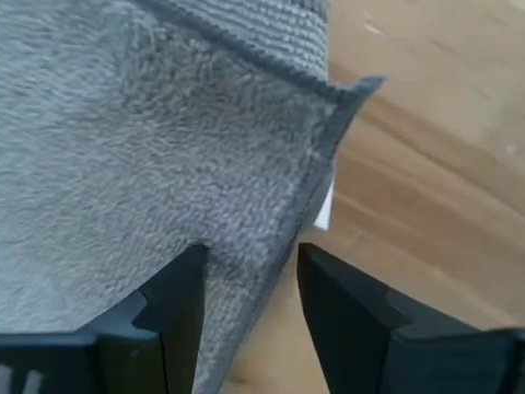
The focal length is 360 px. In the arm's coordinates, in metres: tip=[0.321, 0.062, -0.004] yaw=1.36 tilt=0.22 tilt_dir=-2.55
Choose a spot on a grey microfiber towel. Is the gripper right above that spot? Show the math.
Grey microfiber towel: pixel (102, 131)
Going straight down, the gripper lands at: (252, 257)
Offset right in the picture ~ -0.047 m
Offset up in the picture ~ 0.038 m
Picture right, in the arm's axes = (cos(yaw), sin(yaw)) = (cos(1.36), sin(1.36)) = (0.209, 0.978)
Picture up, in the arm's axes = (-sin(yaw), cos(yaw)) = (-0.978, 0.209)
Move = offset right * picture right + offset up * picture up = -0.047 * (0.209, 0.978) + 0.038 * (-0.978, 0.209) = (-0.047, -0.038) m
Target = tip + move = (0.321, 0.062) + (-0.047, -0.038) = (0.274, 0.024) m
Length of the move = sqrt((-0.047)**2 + (-0.038)**2) = 0.060 m
Lined up (within 0.02 m)? 0.060 >= 0.02, so no
